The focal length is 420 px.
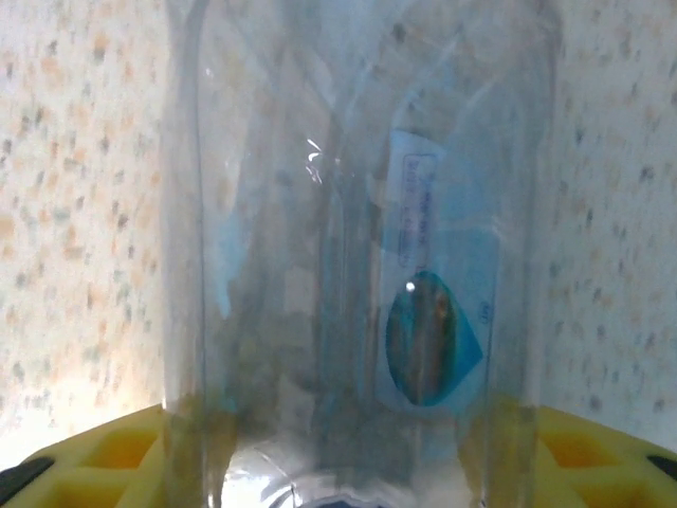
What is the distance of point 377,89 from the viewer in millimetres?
91

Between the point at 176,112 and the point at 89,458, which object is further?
the point at 176,112

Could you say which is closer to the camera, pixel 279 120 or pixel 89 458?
pixel 89 458

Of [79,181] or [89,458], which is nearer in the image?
[89,458]

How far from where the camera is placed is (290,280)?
0.094 meters

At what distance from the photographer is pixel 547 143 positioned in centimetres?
9.2

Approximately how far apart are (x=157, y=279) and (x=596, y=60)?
110 millimetres

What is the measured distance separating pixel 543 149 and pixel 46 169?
0.366ft

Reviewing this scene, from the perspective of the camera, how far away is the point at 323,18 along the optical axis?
0.294 feet

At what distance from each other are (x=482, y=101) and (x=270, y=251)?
0.190ft

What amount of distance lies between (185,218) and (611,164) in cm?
9.7

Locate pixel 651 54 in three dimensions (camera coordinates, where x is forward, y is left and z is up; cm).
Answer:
(9.1, -6.9, 4.5)

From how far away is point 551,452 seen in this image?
68 millimetres

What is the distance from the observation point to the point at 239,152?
0.092m

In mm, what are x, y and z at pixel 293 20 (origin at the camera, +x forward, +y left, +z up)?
(90, 10, 52)

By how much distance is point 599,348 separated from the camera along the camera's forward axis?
9.6 centimetres

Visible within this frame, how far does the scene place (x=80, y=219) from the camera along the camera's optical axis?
0.093m
